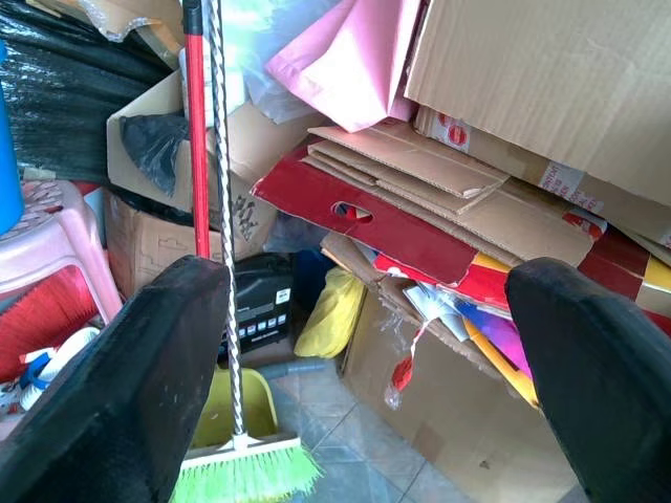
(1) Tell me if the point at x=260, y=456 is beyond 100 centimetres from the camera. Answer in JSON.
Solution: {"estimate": false}
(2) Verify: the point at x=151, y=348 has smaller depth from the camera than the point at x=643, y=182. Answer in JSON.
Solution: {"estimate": true}
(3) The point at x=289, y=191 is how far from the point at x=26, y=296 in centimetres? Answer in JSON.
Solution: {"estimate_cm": 54.6}
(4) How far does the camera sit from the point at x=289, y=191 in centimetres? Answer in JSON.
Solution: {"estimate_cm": 55.9}
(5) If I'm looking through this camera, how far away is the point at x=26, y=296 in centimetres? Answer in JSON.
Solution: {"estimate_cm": 75.1}
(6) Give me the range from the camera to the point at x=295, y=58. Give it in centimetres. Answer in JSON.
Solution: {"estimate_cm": 63.2}
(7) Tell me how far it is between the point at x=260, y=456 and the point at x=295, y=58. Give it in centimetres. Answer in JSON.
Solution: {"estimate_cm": 68.0}
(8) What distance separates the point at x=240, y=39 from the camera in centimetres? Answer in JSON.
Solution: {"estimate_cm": 68.2}
